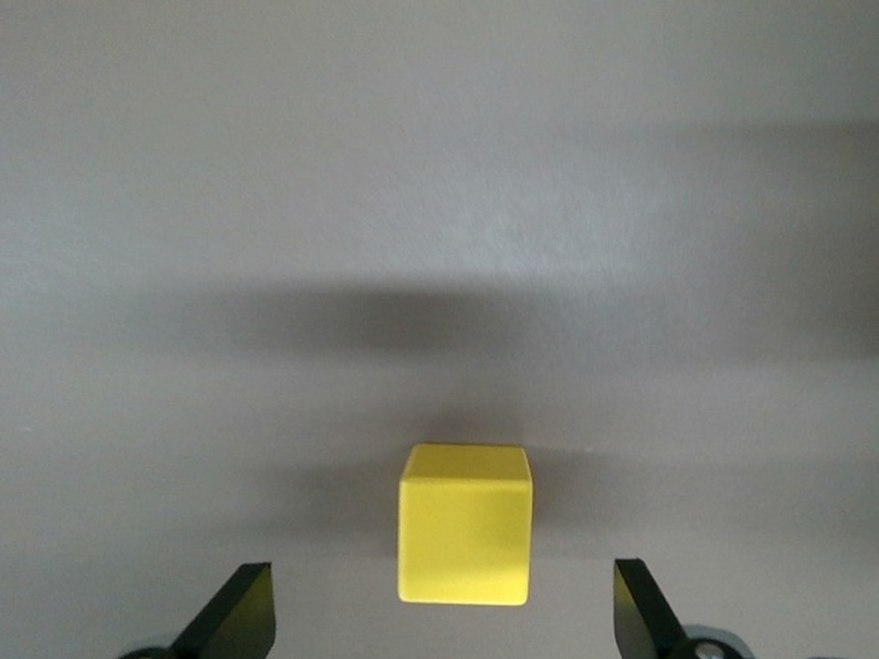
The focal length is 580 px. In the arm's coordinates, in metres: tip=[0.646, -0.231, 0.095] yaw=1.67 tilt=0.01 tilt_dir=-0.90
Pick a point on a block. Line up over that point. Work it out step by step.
Block: at (464, 523)
Spot straight below the gripper: (453, 502)
Offset right in the image ≈ 0.003 m
Offset up in the image ≈ -0.008 m
Image right, in the arm's axes = (cos(yaw), sin(yaw)) = (cos(1.67), sin(1.67)) = (-0.099, 0.995)
Image up, in the arm's axes = (-sin(yaw), cos(yaw)) = (-0.995, -0.099)
Move = offset right * image right + offset up * image up = 0.003 * (-0.099, 0.995) + (-0.008) * (-0.995, -0.099) = (0.008, 0.004) m
New position = tip + move = (0.646, -0.231) + (0.008, 0.004) = (0.654, -0.227) m
Length of the move = sqrt(0.008^2 + 0.004^2) = 0.009 m
Lined up before moving (within 0.02 m)? 0.009 < 0.02, so yes
